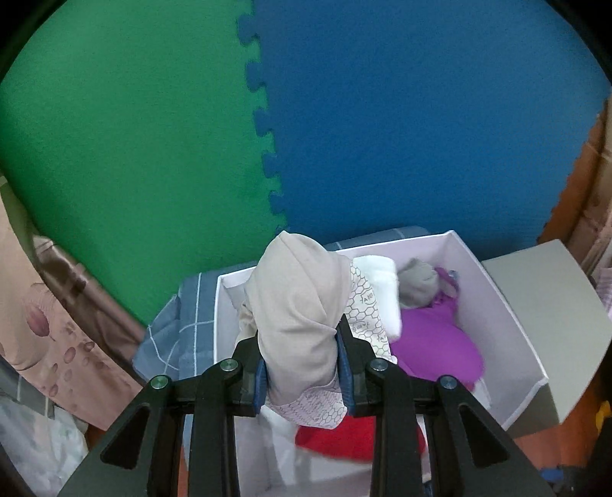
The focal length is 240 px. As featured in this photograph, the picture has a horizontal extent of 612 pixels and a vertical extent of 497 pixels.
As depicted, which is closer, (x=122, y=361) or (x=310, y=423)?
(x=310, y=423)

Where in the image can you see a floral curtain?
(43,328)

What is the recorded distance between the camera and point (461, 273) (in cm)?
25.5

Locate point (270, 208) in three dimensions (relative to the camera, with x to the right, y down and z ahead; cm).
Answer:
(-6.1, -9.1, 41.4)

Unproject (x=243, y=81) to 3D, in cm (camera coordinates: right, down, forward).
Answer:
(-8.3, -24.1, 24.3)

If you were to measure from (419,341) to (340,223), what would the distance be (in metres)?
0.29

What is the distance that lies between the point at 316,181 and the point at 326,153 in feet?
0.18

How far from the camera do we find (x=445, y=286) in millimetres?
284

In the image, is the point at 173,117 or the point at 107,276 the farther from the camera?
the point at 107,276

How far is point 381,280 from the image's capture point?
0.22 m

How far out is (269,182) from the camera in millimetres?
377

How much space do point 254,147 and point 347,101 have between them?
15.7 cm

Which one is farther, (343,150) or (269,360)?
(343,150)

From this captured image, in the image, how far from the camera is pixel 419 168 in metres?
0.37

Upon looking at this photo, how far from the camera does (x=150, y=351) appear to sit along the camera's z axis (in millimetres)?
412

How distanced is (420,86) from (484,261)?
0.38 meters

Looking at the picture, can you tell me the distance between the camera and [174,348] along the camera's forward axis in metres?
0.40

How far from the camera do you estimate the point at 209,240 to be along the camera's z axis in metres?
0.43
